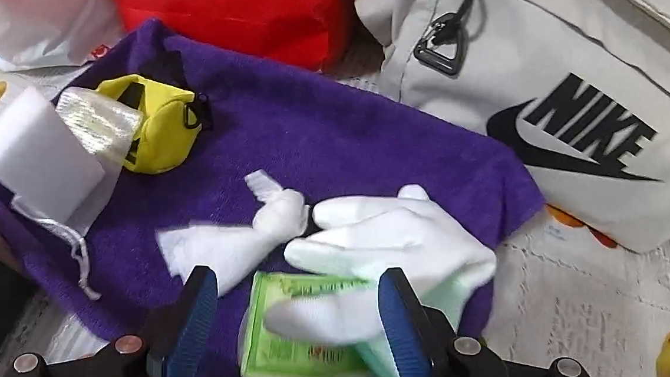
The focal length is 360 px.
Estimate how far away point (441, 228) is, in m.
0.161
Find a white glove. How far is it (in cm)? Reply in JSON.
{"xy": [397, 229], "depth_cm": 16.7}
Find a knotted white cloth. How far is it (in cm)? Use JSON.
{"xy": [232, 238], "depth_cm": 19.3}
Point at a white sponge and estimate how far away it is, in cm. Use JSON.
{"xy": [38, 153], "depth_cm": 15.8}
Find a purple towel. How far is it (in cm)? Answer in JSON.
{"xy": [350, 135], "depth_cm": 25.1}
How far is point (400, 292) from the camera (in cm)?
9.9
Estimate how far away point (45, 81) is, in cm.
32.4
